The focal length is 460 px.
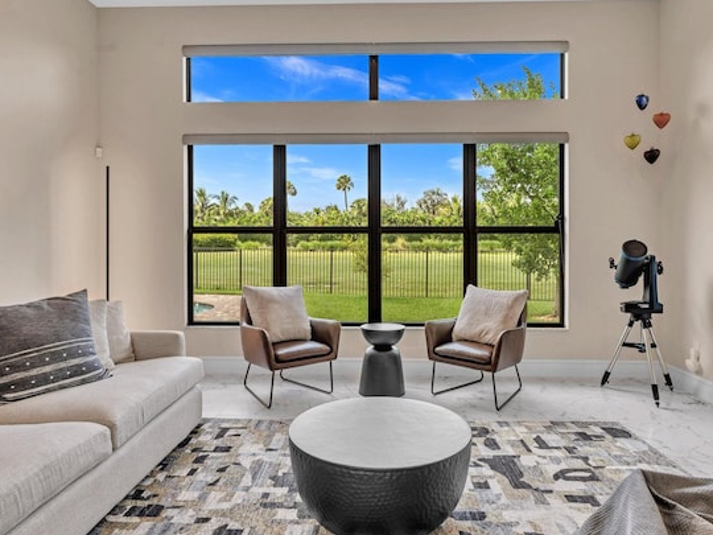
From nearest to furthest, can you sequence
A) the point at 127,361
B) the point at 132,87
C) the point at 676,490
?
the point at 676,490
the point at 127,361
the point at 132,87

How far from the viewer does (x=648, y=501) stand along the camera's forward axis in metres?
0.97

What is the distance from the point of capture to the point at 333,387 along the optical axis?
408 centimetres

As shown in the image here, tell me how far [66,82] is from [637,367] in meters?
5.89

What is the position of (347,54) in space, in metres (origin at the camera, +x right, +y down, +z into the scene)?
(-0.08, -2.11, 4.56)

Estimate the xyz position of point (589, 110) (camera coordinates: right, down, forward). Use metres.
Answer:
(2.26, -1.52, 4.34)

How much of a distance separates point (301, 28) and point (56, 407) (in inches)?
153

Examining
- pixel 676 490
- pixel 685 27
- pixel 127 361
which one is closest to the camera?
pixel 676 490

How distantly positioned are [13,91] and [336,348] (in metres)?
3.13

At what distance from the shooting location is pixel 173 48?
4.60 metres

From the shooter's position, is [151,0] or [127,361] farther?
[151,0]

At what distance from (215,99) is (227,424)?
3.23 m

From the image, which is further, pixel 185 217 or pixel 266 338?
pixel 185 217

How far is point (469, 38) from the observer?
441cm

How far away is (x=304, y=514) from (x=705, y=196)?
12.9 feet

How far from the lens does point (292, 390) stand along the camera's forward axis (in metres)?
4.00

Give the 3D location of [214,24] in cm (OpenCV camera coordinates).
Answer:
(-139, -239, 457)

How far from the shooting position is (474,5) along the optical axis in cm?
438

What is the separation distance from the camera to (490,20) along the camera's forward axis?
14.4 feet

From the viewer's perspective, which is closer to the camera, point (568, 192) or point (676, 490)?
point (676, 490)

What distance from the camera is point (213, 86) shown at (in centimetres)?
474

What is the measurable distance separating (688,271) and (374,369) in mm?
2910

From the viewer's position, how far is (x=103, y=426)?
6.83ft
